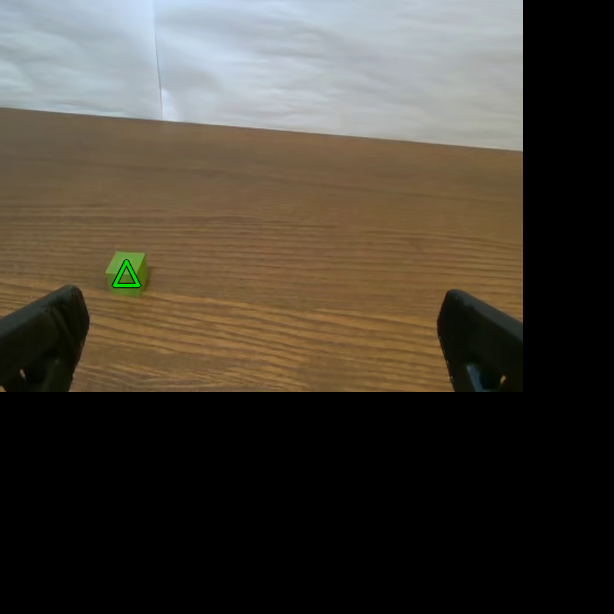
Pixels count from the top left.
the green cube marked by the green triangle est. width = 0.035 metres.
